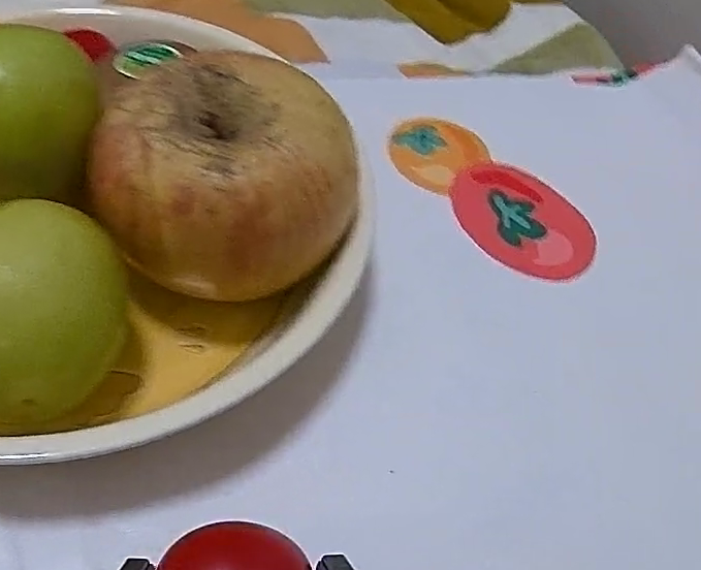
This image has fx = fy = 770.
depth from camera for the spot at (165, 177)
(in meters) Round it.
Around 0.18 m.
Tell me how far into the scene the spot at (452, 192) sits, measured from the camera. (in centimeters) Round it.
Around 29 cm.
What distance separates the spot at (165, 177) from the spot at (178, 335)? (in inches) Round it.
Around 2 in.
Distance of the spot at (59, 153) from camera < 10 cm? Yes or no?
No.
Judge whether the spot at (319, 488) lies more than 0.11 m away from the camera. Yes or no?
Yes.
